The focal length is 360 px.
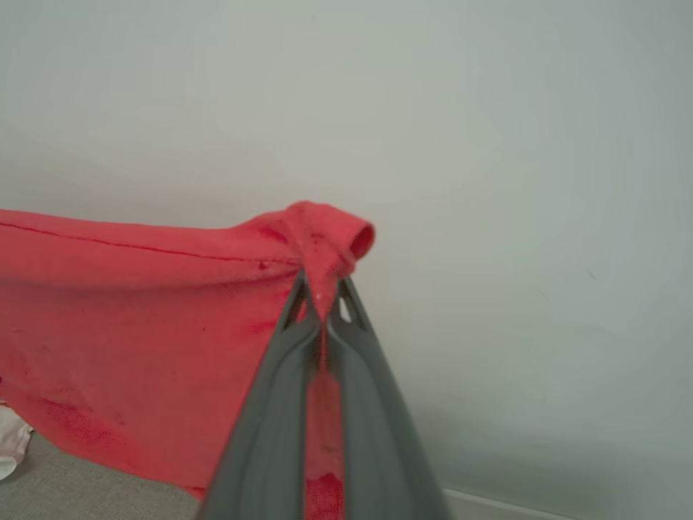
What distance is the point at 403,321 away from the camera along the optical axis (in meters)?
0.327

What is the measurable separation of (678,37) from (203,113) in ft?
0.935

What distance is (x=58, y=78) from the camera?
0.245 m

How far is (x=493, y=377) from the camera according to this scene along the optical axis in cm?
35.1

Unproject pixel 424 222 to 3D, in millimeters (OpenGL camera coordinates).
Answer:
(58, 28, -269)

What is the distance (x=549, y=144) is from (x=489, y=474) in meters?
0.380

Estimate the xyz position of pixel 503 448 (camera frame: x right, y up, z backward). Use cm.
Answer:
(17.5, -21.1, -40.8)

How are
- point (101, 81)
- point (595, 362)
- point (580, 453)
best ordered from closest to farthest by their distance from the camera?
point (101, 81)
point (595, 362)
point (580, 453)

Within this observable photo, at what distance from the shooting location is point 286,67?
22.2cm

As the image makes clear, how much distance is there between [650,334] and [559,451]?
0.180 m

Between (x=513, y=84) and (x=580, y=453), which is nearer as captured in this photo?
(x=513, y=84)

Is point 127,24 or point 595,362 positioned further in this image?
point 595,362

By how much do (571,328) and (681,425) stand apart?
0.179 meters

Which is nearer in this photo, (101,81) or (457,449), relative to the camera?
(101,81)

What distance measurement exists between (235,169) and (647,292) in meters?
0.324

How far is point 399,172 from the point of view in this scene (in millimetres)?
251

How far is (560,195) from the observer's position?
245 millimetres

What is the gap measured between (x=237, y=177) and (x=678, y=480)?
1.807ft

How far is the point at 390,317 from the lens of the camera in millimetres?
326

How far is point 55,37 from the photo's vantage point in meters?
0.229

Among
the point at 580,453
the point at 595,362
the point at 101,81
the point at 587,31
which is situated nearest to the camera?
the point at 587,31

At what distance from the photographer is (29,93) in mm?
255

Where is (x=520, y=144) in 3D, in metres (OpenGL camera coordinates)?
(0.110, 0.073, -0.231)
